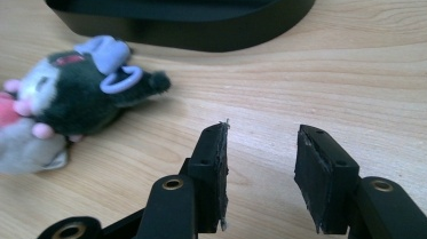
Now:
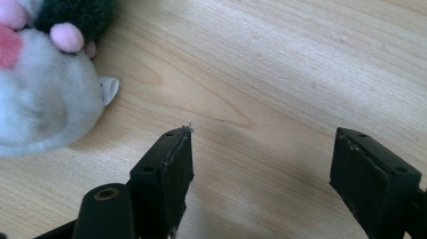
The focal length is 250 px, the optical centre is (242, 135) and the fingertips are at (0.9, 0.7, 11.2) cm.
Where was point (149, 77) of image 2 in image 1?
[172, 157]
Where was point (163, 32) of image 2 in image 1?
[181, 127]
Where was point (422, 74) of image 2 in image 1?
[384, 124]
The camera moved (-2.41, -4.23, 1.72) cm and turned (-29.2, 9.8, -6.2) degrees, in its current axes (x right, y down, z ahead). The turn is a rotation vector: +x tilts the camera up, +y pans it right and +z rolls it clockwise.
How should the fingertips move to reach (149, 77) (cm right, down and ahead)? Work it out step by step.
In image 1: (172, 157)
Lens distortion: small
With the camera's turn undone = (172, 157) rotated by (29.2, -9.8, 6.2) degrees = (117, 7)
Parallax in y = 7 − 77 = -70 px
Pixels from centre = 7 − 135 = -128 px
Depth = (focal length × move down − pixels from centre × move ahead) ÷ parallax = (250 × (-4.23) − (-128) × 1.72) ÷ (-70) = (-1057.5 − (-220.16)) ÷ (-70) = -837.34 ÷ (-70) = 12.0 cm
Right of the camera = (x − centre x) × depth ÷ focal length = (149 − 242) × 12.0 ÷ 250 = -4.5 cm
Down from the camera = (y − centre y) × depth ÷ focal length = (77 − 135) × 12.0 ÷ 250 = -2.8 cm
From the fingertips = (right, down, depth) − fingertips = (-4.5, -2.8, 12.0) − (0.9, 0.7, 11.2) = (-5.4, -3.5, 0.8) cm
If I closed now, would that point be between the fingertips? no
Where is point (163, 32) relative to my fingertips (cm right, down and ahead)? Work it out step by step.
In image 1: (181, 127)
Lens distortion: small
With the camera's turn undone = (181, 127) rotated by (29.2, -9.8, 6.2) degrees = (126, -33)
Parallax in y = -33 − 32 = -65 px
Pixels from centre = -33 − 135 = -168 px
Depth = (focal length × move down − pixels from centre × move ahead) ÷ parallax = (250 × (-4.23) − (-168) × 1.72) ÷ (-65) = (-1057.5 − (-288.96)) ÷ (-65) = -768.54 ÷ (-65) = 11.8 cm
Right of the camera = (x − centre x) × depth ÷ focal length = (163 − 242) × 11.8 ÷ 250 = -3.7 cm
Down from the camera = (y − centre y) × depth ÷ focal length = (32 − 135) × 11.8 ÷ 250 = -4.9 cm
From the fingertips = (right, down, depth) − fingertips = (-3.7, -4.9, 11.8) − (0.9, 0.7, 11.2) = (-4.6, -5.6, 0.6) cm
If I closed now, would that point be between the fingertips? no
